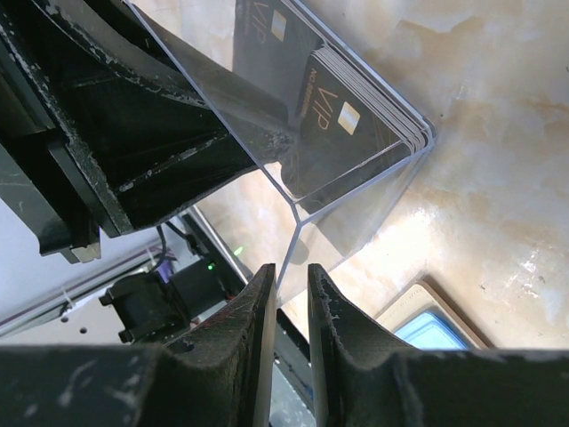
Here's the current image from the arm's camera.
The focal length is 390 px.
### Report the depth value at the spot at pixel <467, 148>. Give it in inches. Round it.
Around 5 in.

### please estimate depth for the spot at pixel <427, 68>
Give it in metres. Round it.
Roughly 0.12 m.

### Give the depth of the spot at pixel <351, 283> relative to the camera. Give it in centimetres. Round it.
It's roughly 24 cm from the lens.

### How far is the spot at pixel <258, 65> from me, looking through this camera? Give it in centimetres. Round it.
Approximately 19 cm.

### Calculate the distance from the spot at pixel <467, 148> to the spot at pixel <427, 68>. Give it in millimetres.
I'd say 29 mm.

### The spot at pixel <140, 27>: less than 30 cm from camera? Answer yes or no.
Yes.

